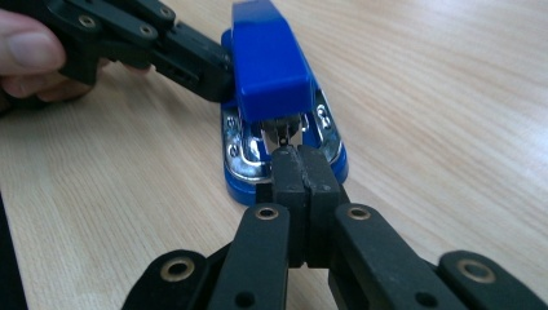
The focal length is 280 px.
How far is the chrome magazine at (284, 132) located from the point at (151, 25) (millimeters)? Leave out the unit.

84

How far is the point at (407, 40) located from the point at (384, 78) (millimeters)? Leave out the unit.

41

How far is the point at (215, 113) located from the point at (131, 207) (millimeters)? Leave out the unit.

68

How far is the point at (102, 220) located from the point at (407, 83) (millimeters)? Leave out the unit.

178

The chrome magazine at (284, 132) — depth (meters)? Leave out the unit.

0.109

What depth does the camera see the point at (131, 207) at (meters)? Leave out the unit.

0.136

